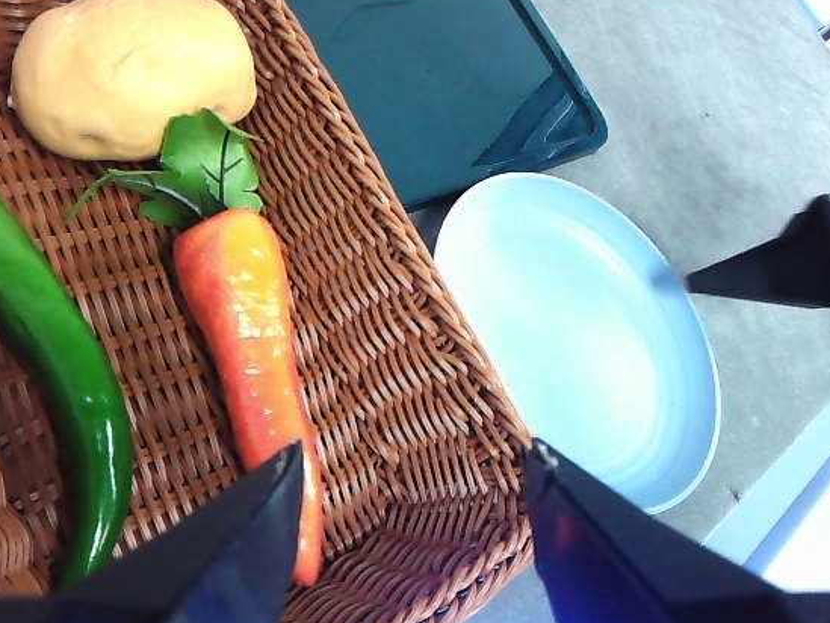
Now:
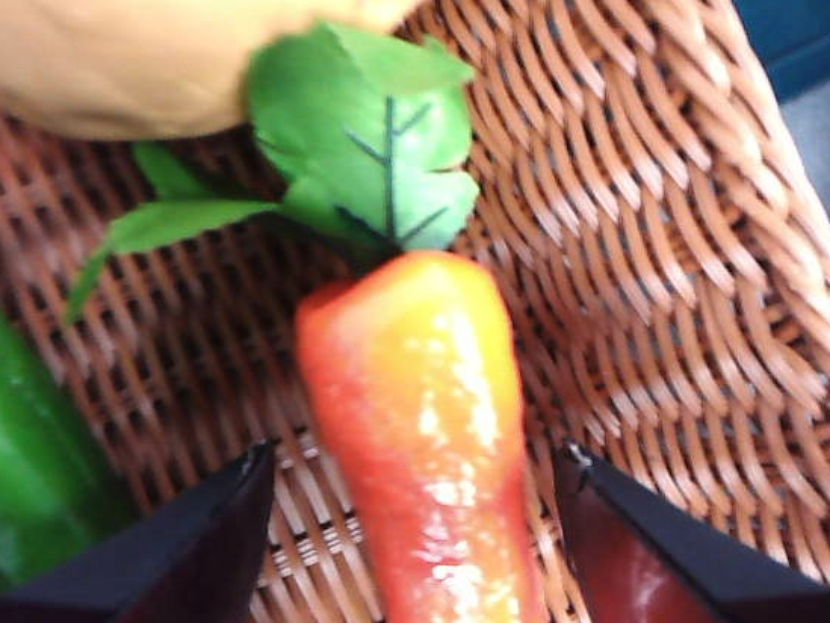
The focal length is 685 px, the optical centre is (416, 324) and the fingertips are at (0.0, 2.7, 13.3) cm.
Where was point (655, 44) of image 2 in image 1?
[336, 146]
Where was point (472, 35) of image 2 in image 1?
[256, 147]
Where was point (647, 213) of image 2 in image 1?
[339, 216]
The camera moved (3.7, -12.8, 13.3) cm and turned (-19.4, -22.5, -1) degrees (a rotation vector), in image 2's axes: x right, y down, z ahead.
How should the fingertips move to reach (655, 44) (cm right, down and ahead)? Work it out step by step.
Match in image 1: (336, 146)
Lens distortion: small
Without the rotation = (336, 146) rotated by (19.4, 22.5, 1) degrees = (629, -152)
Shift in y = -152 − 44 = -196 px
Pixels from centre = -152 − 324 = -476 px
Depth = (focal length × move down − pixels from centre × move ahead) ÷ shift = (685 × (-12.8) − (-476) × 13.3) ÷ (-196) = (-8768 − (-6330.8)) ÷ (-196) = -2437.2 ÷ (-196) = 12.4 cm
Right of the camera = (x − centre x) × depth ÷ focal length = (655 − 416) × 12.4 ÷ 685 = 4.3 cm
Down from the camera = (y − centre y) × depth ÷ focal length = (44 − 324) × 12.4 ÷ 685 = -5.1 cm
From the fingertips = (right, down, depth) − fingertips = (4.3, -5.1, 12.4) − (0.0, 2.7, 13.3) = (4.3, -7.8, -0.9) cm
Between the fingers? no
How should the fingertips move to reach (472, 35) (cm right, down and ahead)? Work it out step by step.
Match in image 1: (256, 147)
Lens distortion: small
Without the rotation = (256, 147) rotated by (19.4, 22.5, 1) degrees = (534, -135)
Shift in y = -135 − 35 = -170 px
Pixels from centre = -135 − 324 = -459 px
Depth = (focal length × move down − pixels from centre × move ahead) ÷ shift = (685 × (-12.8) − (-459) × 13.3) ÷ (-170) = (-8768 − (-6104.7)) ÷ (-170) = -2663.3 ÷ (-170) = 15.7 cm
Right of the camera = (x − centre x) × depth ÷ focal length = (472 − 416) × 15.7 ÷ 685 = 1.3 cm
Down from the camera = (y − centre y) × depth ÷ focal length = (35 − 324) × 15.7 ÷ 685 = -6.6 cm
From the fingertips = (right, down, depth) − fingertips = (1.3, -6.6, 15.7) − (0.0, 2.7, 13.3) = (1.3, -9.3, 2.4) cm
Between the fingers? no
